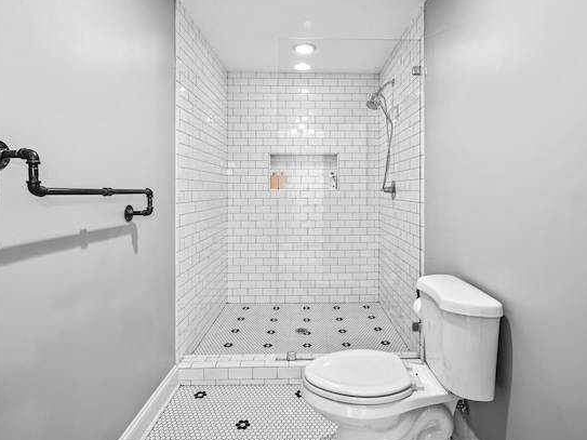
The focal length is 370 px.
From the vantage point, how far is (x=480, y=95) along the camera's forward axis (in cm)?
153

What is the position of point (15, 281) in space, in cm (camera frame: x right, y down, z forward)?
(-78, 17, 108)

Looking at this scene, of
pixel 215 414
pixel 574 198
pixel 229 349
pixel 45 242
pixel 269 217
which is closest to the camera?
pixel 574 198

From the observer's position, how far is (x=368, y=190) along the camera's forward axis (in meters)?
2.72

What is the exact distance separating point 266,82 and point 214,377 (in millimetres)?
2528

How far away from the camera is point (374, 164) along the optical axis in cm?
265

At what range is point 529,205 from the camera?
1.19 metres

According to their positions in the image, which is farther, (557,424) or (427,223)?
(427,223)

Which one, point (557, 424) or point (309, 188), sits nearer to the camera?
point (557, 424)

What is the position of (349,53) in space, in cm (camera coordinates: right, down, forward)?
(42, -124, 270)

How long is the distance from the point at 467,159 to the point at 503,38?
1.73ft

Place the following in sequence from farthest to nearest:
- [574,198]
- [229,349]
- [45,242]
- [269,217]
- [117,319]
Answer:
[269,217] > [229,349] > [117,319] > [45,242] > [574,198]

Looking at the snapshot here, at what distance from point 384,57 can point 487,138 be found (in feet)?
5.05

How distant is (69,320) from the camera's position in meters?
1.30

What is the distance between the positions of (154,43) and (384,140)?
1.56 m

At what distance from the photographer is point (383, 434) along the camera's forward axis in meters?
1.44

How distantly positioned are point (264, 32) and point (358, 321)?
2.32 m

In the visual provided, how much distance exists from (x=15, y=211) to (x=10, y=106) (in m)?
0.29

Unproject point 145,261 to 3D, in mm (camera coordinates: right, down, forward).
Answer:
(-748, 208, 1904)

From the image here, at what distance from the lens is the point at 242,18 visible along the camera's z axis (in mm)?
2574

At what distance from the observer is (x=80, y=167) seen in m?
1.37

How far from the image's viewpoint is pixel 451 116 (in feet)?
6.09
